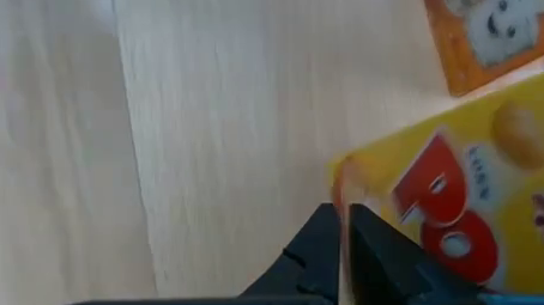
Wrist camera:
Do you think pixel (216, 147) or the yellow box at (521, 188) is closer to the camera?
yellow box at (521, 188)

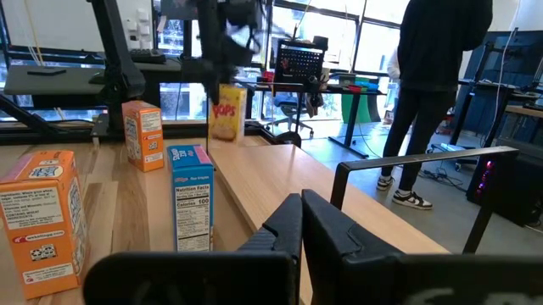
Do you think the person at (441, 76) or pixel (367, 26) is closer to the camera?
person at (441, 76)

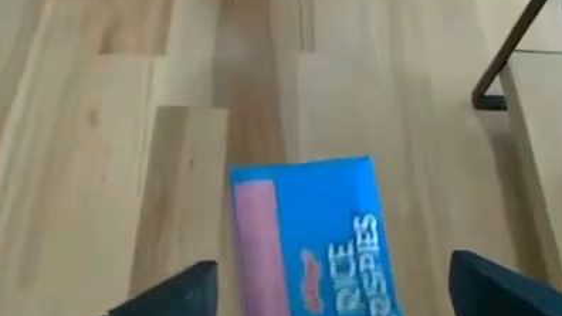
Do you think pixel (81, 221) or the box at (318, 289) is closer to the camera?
box at (318, 289)

